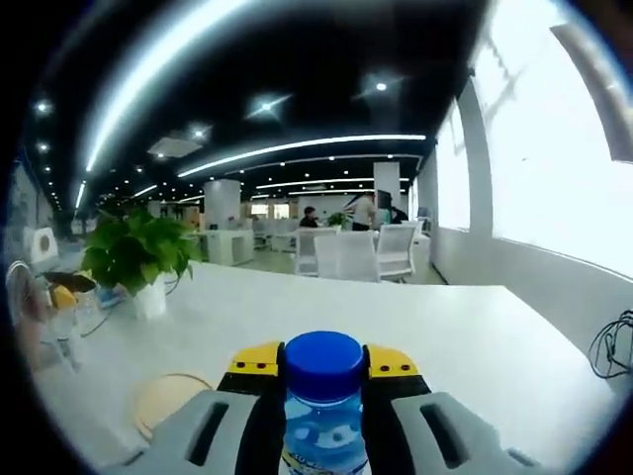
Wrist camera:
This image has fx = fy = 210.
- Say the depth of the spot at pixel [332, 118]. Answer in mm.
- Its depth is about 3089 millimeters.
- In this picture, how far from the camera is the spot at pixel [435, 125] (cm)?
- Looks like 304.5 centimeters.
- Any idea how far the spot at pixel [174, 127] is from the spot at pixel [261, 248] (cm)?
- Just about 359.8 centimeters.
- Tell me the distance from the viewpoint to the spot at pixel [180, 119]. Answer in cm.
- Estimated at 230.3 centimeters.
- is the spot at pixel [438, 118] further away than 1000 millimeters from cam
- yep
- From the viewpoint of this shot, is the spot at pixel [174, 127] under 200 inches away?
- yep
